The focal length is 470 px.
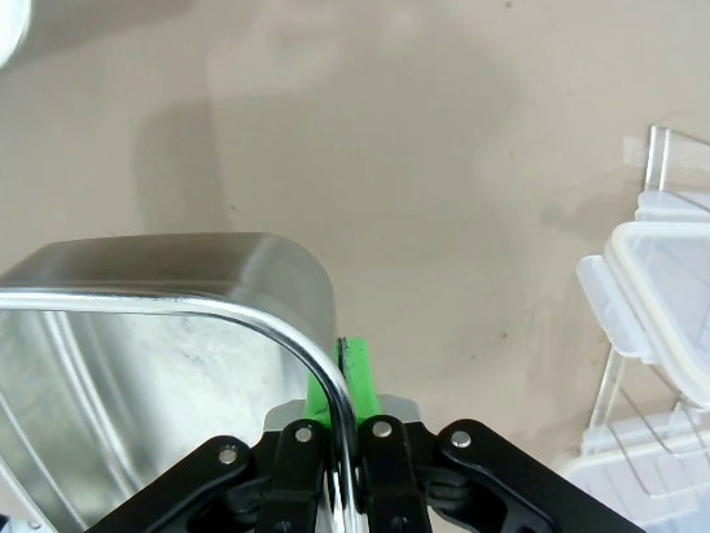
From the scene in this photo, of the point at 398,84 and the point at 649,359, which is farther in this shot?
the point at 398,84

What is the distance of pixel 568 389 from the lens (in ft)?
1.016

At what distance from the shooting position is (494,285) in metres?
0.281

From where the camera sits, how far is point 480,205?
263 millimetres

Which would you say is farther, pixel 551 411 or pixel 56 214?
pixel 551 411

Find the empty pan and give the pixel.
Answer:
(136, 380)

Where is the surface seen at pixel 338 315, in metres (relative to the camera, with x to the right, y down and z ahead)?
(-0.010, 0.030, 0.289)

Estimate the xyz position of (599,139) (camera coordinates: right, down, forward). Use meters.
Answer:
(0.144, -0.075, 0.245)

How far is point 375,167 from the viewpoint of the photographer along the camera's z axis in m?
0.256

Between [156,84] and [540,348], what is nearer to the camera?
[156,84]

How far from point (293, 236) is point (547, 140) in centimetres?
15.7

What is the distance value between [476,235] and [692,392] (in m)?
0.154

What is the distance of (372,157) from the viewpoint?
0.254 m

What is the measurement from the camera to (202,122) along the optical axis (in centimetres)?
24.9

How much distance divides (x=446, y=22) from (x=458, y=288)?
155 mm

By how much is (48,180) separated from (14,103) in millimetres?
62

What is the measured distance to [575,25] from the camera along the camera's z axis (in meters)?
0.221

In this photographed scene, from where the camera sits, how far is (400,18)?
0.738 feet
